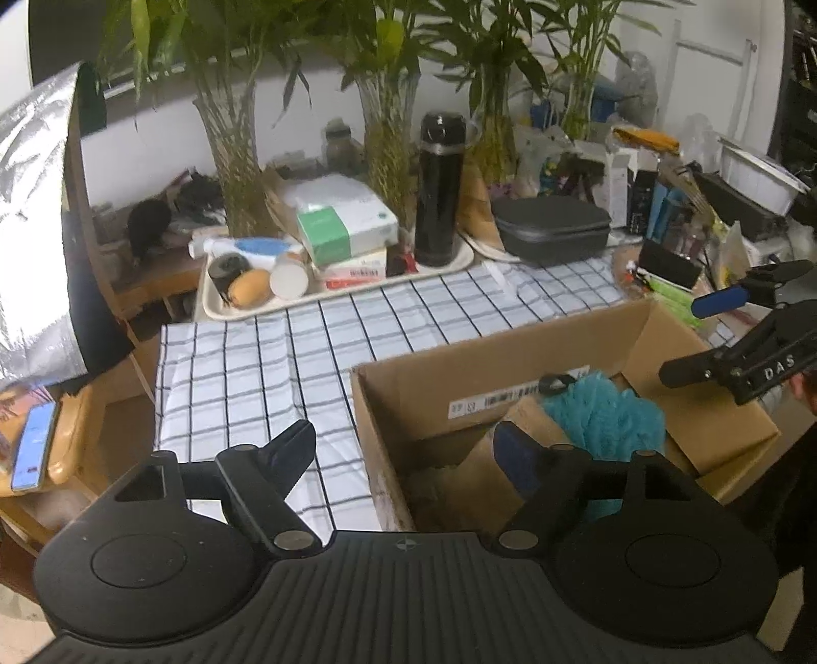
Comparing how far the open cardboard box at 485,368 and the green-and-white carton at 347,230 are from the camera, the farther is the green-and-white carton.
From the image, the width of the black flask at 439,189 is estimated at 6 cm.
